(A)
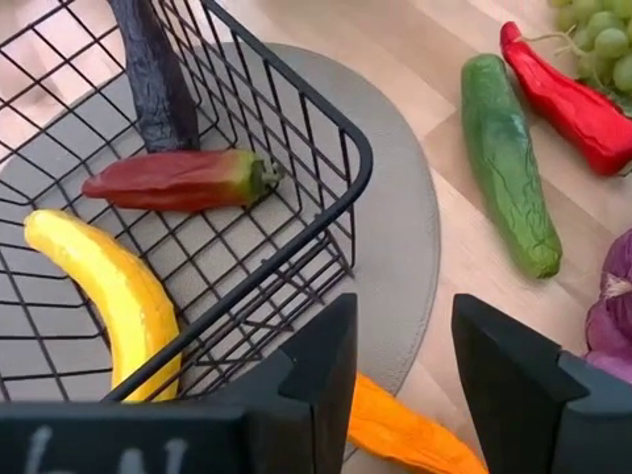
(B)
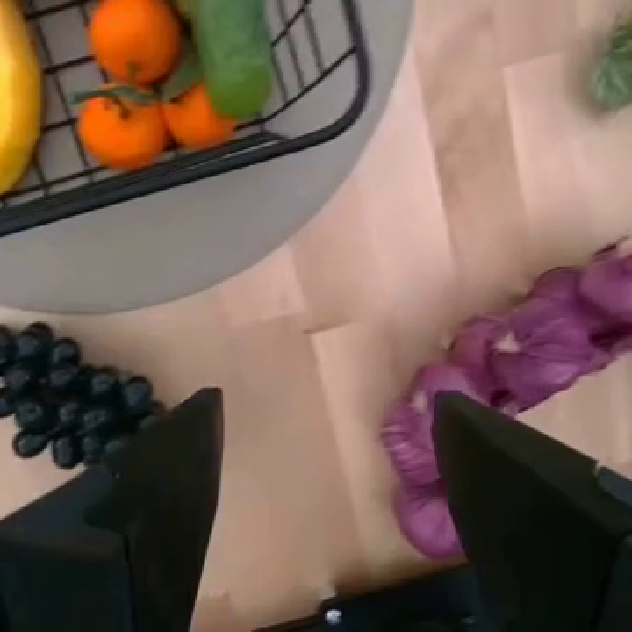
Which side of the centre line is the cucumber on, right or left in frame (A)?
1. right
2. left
1
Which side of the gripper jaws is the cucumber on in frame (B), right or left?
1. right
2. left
2
